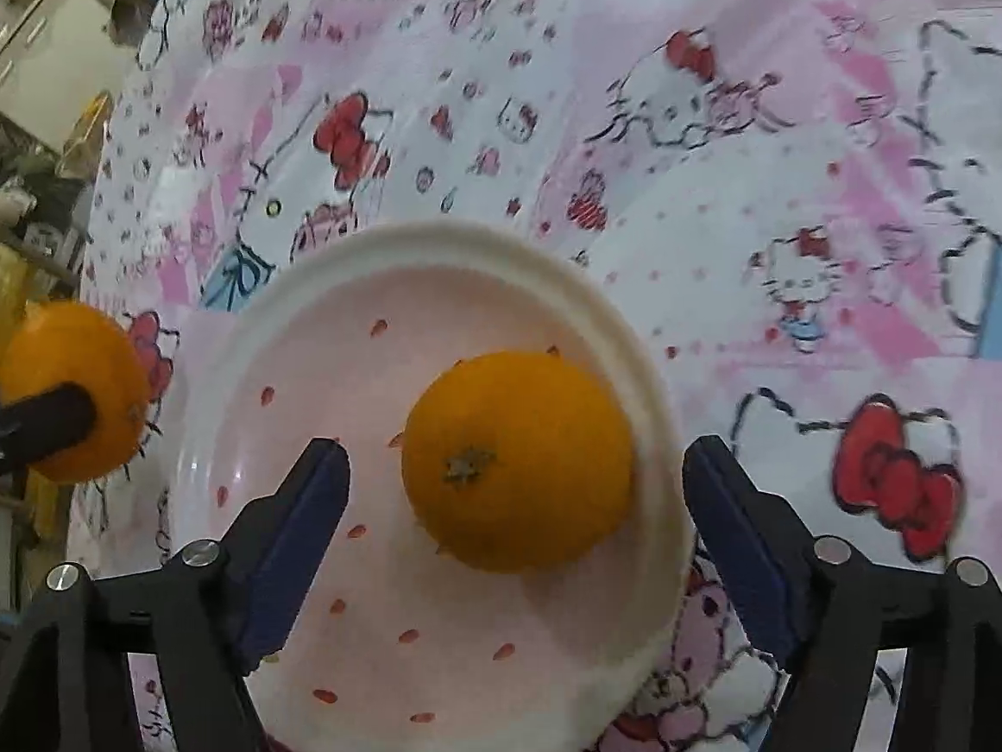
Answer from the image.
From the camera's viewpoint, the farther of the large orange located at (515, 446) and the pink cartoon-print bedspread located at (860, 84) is the pink cartoon-print bedspread.
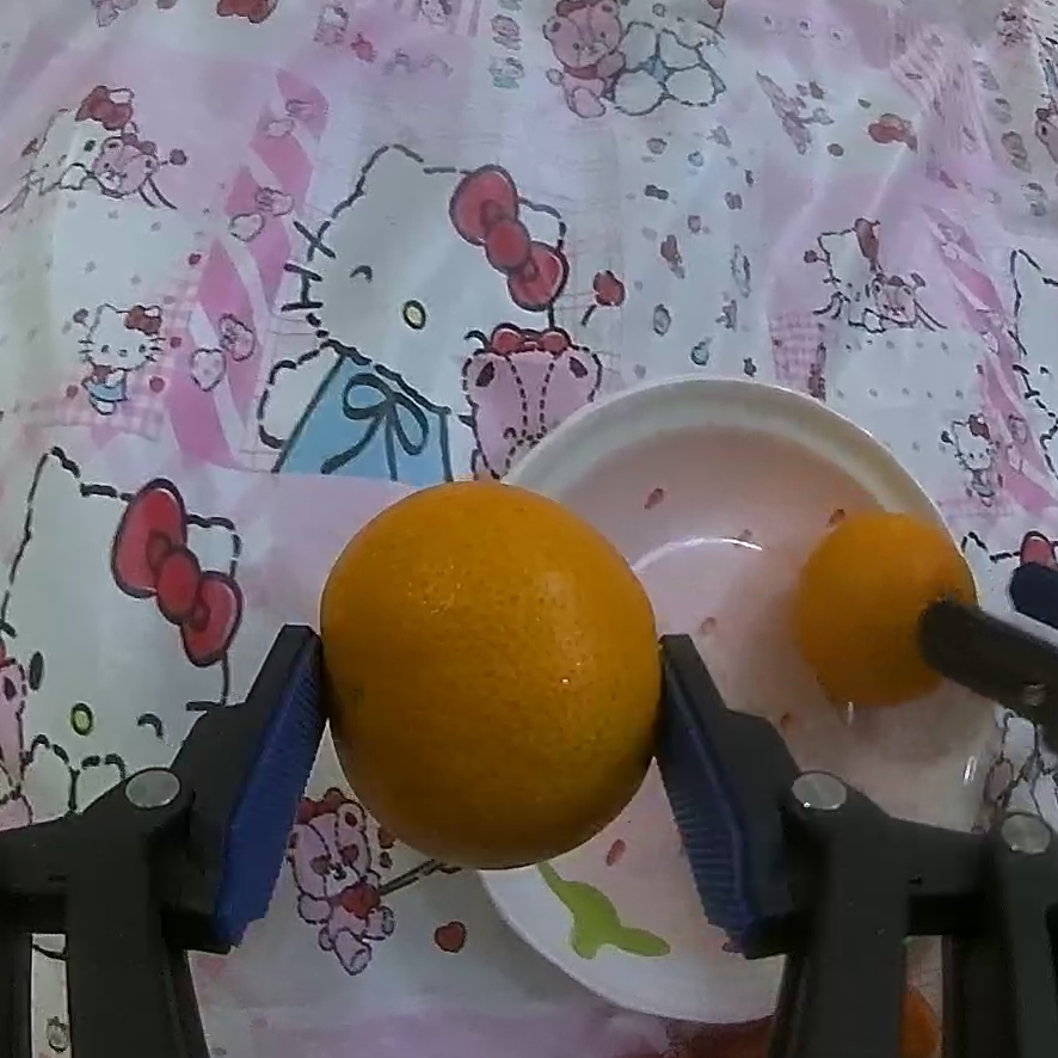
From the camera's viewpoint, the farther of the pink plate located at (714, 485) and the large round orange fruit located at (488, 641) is the pink plate.
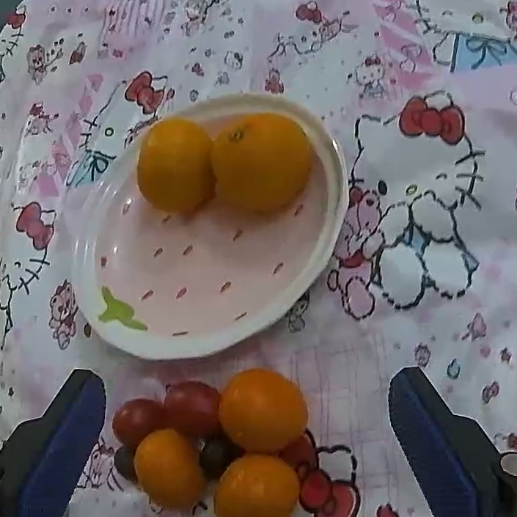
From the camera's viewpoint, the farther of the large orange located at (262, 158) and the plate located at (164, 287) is the plate.
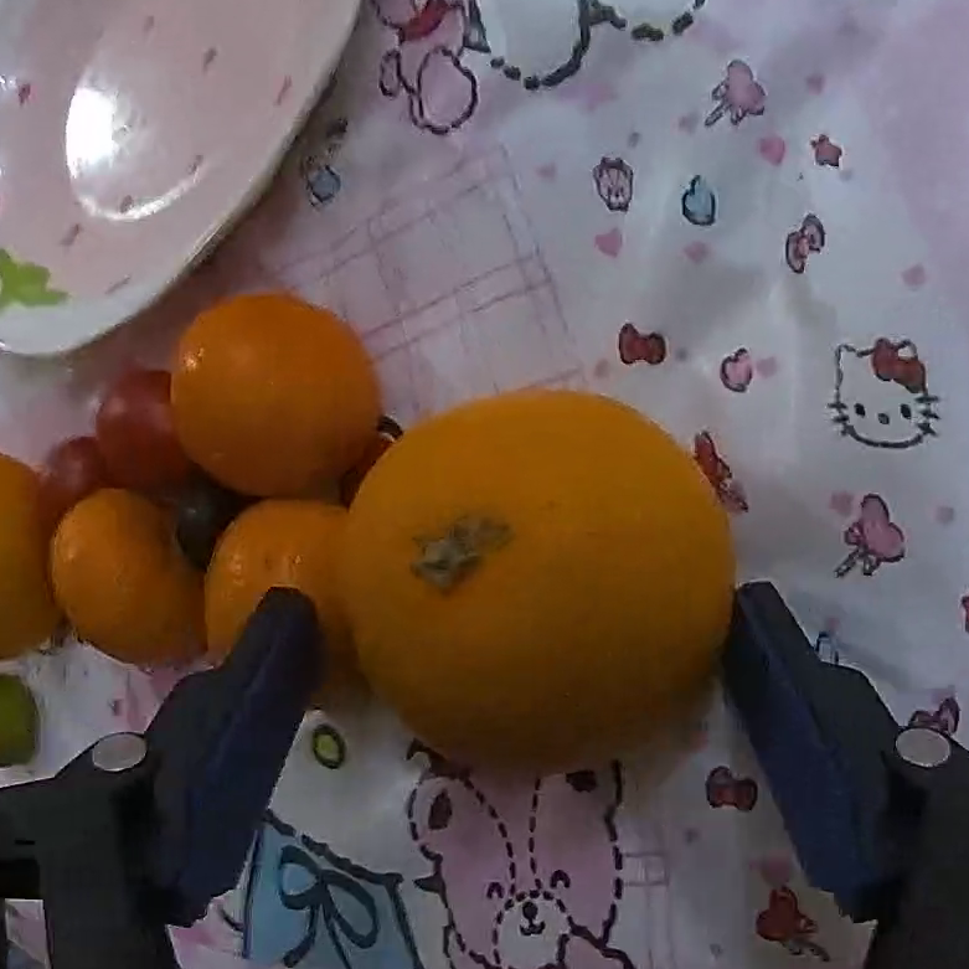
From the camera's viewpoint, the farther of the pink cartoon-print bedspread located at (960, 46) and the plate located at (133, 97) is the plate.
